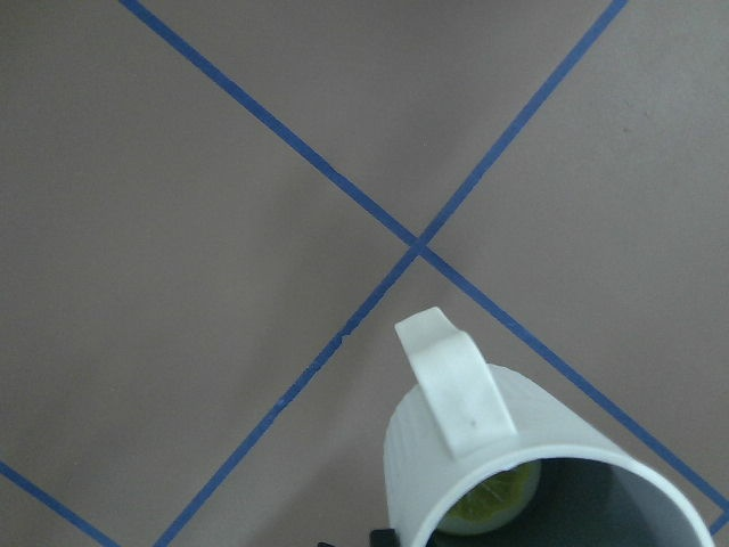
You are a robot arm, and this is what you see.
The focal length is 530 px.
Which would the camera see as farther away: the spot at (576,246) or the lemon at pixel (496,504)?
The spot at (576,246), I'd say.
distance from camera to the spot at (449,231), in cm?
Approximately 45.5 centimetres.
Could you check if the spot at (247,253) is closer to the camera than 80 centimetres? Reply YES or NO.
YES
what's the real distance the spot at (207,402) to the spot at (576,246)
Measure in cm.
I get 35.2 centimetres.
